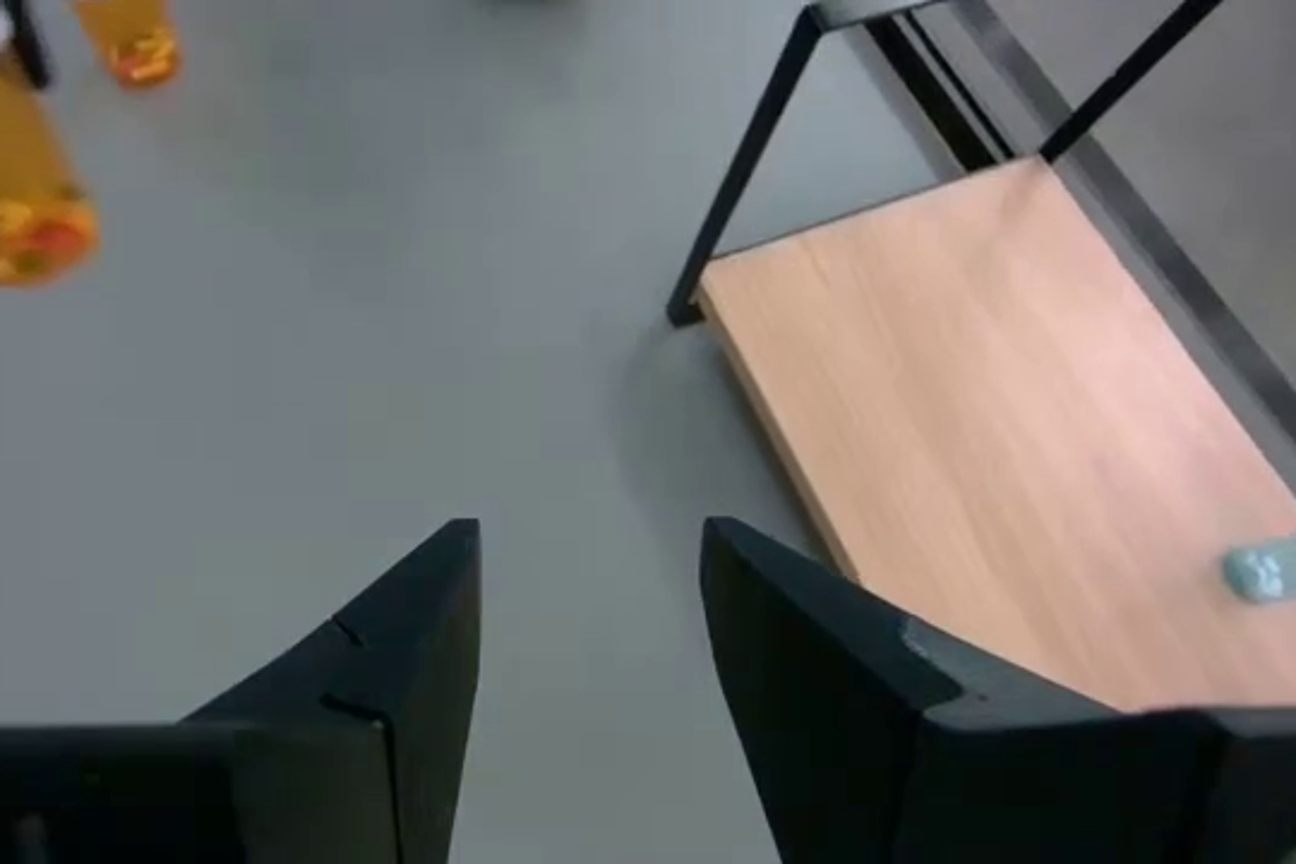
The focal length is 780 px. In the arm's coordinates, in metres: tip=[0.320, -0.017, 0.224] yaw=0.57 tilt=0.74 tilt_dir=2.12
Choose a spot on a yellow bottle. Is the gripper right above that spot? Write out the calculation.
Yellow bottle: at (121, 46)
Going straight down, the gripper lands at: (551, 676)
Error right in the picture ≈ -0.223 m
Error up in the picture ≈ 0.308 m
Picture right, in the arm's axes = (cos(yaw), sin(yaw)) = (cos(0.57), sin(0.57)) = (0.842, 0.540)
Picture up, in the arm's axes = (-sin(yaw), cos(yaw)) = (-0.540, 0.842)
Move = error right * picture right + error up * picture up = -0.223 * (0.842, 0.540) + 0.308 * (-0.540, 0.842) = (-0.354, 0.139) m
Target = tip + move = (0.320, -0.017) + (-0.354, 0.139) = (-0.034, 0.122) m
Distance to move = sqrt((-0.354)^2 + 0.139^2) = 0.380 m
Lined up (within 0.02 m)? 0.380 >= 0.02, so no
